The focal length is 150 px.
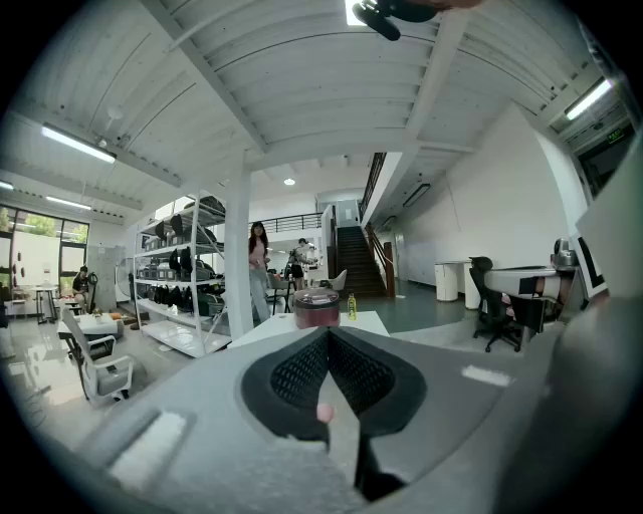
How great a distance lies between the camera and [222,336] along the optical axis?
5.961 ft

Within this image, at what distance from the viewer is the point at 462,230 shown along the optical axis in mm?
2234

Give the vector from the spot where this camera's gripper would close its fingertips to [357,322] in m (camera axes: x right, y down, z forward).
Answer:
(0.205, 0.389, 0.782)

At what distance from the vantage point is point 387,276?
330.2 cm

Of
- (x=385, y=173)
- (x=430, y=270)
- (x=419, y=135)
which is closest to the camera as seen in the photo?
(x=419, y=135)

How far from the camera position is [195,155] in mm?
1655

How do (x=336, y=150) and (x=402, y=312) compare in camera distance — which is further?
(x=402, y=312)

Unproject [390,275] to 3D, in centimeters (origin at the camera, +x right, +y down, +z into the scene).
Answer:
(153.0, 52.2, 327.9)

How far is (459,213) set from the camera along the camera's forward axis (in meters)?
2.252

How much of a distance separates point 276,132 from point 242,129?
0.471 metres

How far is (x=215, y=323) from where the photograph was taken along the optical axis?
1.501 m

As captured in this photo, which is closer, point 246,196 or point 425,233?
point 246,196

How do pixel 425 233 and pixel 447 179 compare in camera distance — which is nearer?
pixel 447 179

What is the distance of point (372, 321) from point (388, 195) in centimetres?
315.9

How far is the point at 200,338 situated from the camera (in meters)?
1.237

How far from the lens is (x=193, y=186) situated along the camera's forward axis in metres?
2.209

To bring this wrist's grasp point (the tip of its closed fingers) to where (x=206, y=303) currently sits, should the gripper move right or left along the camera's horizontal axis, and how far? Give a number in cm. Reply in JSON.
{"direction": "left", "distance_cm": 136.6}

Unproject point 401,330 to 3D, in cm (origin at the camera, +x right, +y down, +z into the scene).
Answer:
(94.6, 95.0, 160.3)

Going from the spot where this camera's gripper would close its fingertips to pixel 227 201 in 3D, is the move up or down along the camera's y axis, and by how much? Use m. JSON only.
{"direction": "up", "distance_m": 0.750}

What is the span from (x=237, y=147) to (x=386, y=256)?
351.9cm

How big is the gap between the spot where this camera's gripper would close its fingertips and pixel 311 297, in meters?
0.661

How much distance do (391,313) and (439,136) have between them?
2711 mm

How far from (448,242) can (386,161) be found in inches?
84.22

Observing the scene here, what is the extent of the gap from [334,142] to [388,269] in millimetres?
2772

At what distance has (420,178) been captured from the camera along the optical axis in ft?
8.990

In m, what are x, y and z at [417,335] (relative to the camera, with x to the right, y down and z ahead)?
(1.108, 0.981, 1.487)

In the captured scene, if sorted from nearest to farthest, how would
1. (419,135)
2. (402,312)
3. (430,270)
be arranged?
(419,135), (402,312), (430,270)
